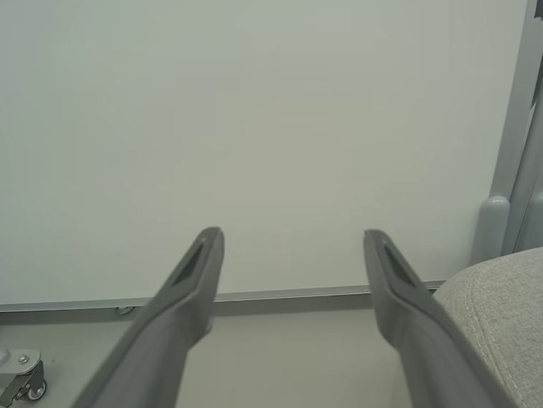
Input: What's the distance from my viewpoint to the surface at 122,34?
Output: 420mm
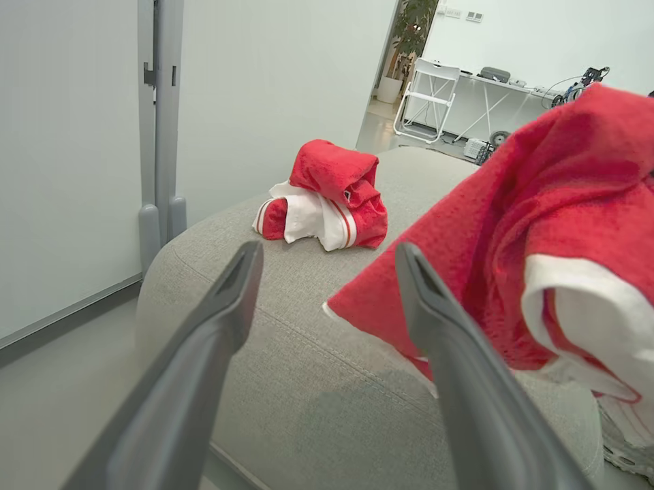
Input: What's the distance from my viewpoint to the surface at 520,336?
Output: 159mm
